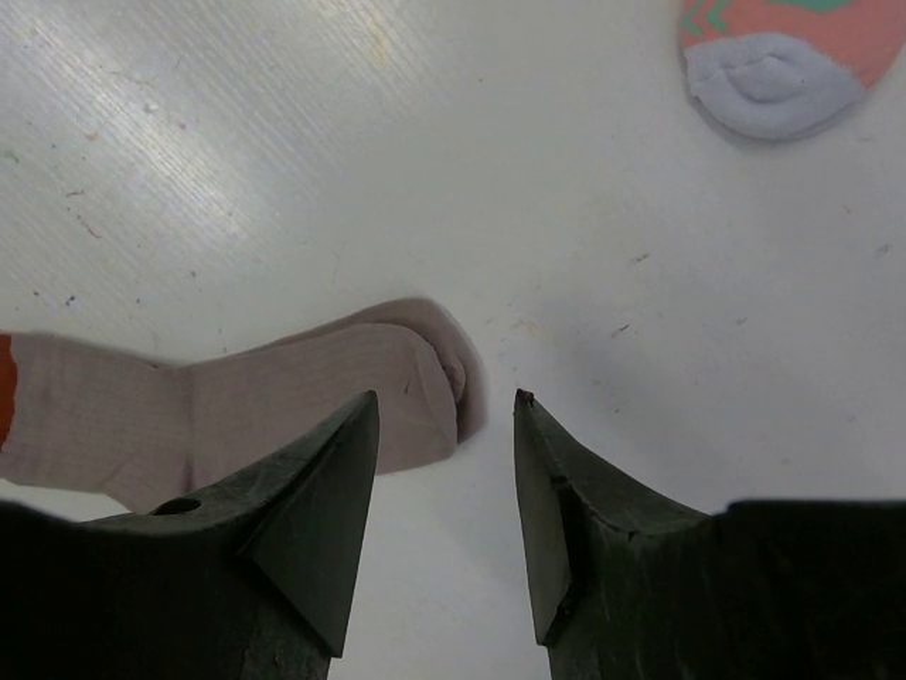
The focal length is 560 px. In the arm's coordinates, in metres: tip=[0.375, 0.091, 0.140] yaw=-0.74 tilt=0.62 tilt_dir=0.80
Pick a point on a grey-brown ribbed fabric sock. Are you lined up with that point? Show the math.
Grey-brown ribbed fabric sock: at (128, 428)
Where the gripper would land if lowered vertically: (450, 309)
Offset right in the picture ~ -0.161 m
Offset up in the picture ~ -0.058 m
Picture right, in the arm's axes = (cos(yaw), sin(yaw)) = (cos(-0.74), sin(-0.74)) = (0.738, -0.674)
Picture up, in the arm's axes = (-sin(yaw), cos(yaw)) = (0.674, 0.738)
Move = offset right * picture right + offset up * picture up = -0.161 * (0.738, -0.674) + (-0.058) * (0.674, 0.738) = (-0.158, 0.066) m
New position = tip + move = (0.375, 0.091) + (-0.158, 0.066) = (0.217, 0.157) m
Length of the move = sqrt((-0.158)**2 + 0.066**2) = 0.171 m
Lined up (within 0.02 m)? 0.171 >= 0.02, so no
